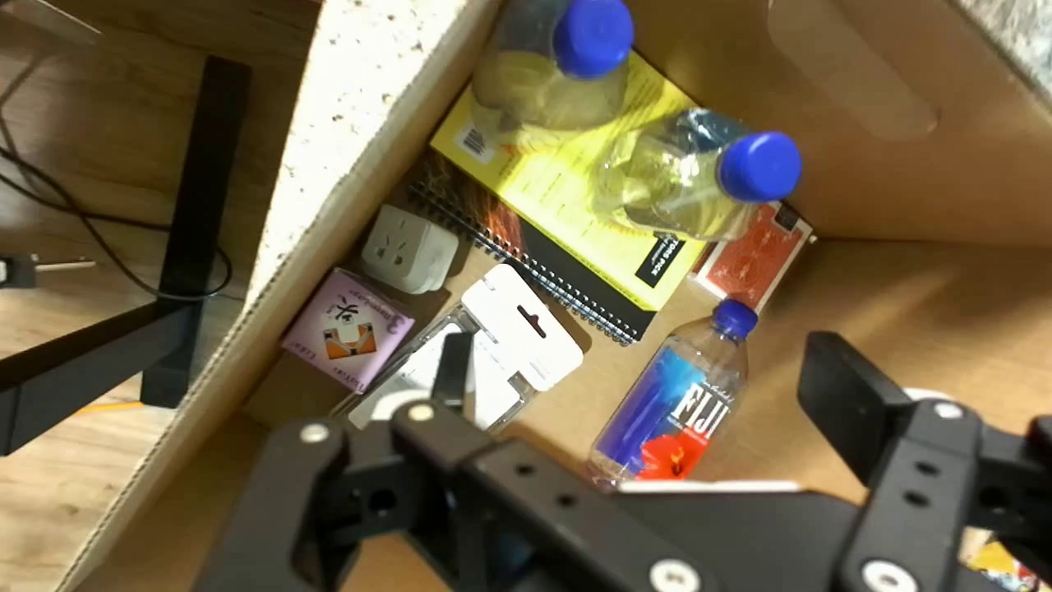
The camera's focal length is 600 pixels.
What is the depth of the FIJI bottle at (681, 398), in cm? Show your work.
Real span ≈ 6.8 cm
Edges: (642, 372), (719, 424)
Apparent span = √((719 - 642)² + (424 - 372)²) = 93 px
Depth = focal length × real span / apparent span = 600 × 6.8 / 93 = 43.9 cm
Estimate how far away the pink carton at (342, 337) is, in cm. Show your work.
Real span ≈ 6.3 cm
Edges: (319, 370), (377, 291)
Apparent span = √((377 - 319)² + (370 - 291)²) = 98 px
Depth = focal length × real span / apparent span = 600 × 6.3 / 98 = 38.6 cm
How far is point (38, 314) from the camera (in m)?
1.151
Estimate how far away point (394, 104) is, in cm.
19.8
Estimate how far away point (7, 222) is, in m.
1.121
